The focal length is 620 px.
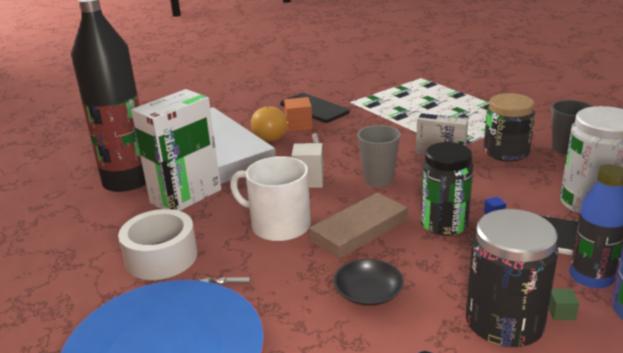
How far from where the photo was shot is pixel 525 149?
41.32 inches

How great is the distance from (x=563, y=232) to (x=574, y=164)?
0.10 m

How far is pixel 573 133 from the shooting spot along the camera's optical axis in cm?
87.8

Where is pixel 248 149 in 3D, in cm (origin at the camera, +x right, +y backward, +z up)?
(-11.0, -107.7, 4.8)

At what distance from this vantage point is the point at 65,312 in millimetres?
774

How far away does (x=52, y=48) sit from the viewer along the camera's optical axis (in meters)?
1.79

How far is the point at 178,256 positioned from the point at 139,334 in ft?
0.41

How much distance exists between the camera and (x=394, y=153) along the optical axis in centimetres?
98.2

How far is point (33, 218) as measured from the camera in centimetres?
97.4

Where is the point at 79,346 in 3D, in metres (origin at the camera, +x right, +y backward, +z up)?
(-0.264, -0.703, -0.194)

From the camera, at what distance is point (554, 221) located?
88.5 cm

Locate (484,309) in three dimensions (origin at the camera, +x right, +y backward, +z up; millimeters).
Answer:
(187, -678, -143)

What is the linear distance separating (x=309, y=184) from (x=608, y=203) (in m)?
0.45

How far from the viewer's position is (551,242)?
0.64 meters

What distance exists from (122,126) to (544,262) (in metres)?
0.66

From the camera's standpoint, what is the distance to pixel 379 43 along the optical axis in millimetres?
1667
